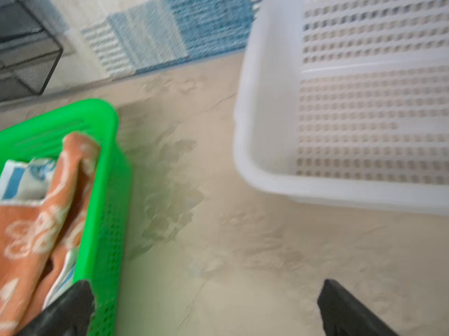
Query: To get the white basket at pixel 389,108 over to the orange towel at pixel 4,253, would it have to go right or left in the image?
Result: left
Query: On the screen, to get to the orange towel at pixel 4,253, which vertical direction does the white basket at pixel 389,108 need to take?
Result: down
